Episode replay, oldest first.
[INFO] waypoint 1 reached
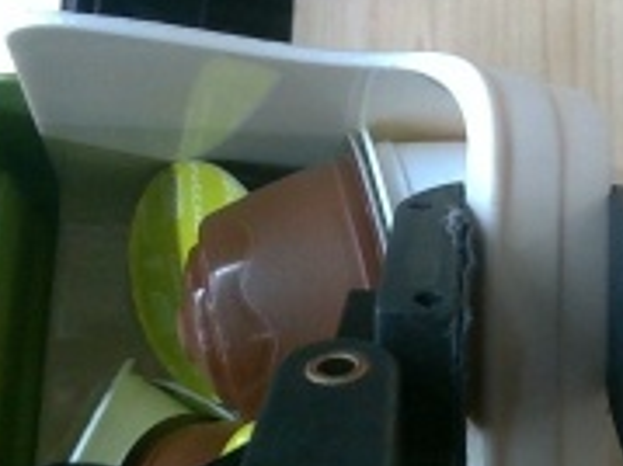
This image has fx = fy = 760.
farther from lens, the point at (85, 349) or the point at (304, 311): point at (85, 349)
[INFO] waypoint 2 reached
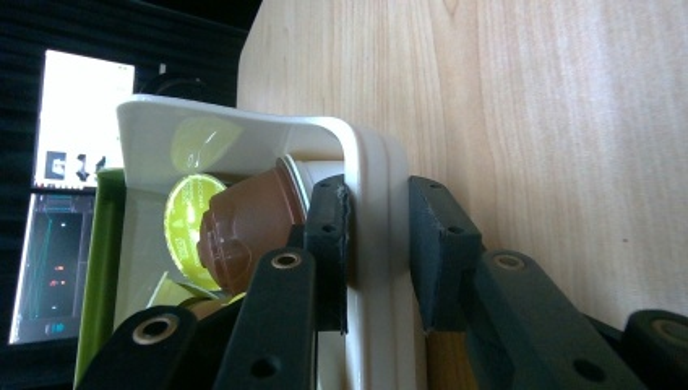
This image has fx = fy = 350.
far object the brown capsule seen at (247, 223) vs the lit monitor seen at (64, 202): lit monitor
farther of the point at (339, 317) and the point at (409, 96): point at (409, 96)
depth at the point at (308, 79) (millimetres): 292
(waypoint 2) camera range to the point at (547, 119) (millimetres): 107
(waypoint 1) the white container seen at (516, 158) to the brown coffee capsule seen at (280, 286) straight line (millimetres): 43
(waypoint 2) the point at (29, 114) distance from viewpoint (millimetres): 1565
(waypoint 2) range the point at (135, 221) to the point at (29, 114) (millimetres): 1921
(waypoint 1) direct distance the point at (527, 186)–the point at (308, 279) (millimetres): 38
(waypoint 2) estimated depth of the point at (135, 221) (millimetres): 194
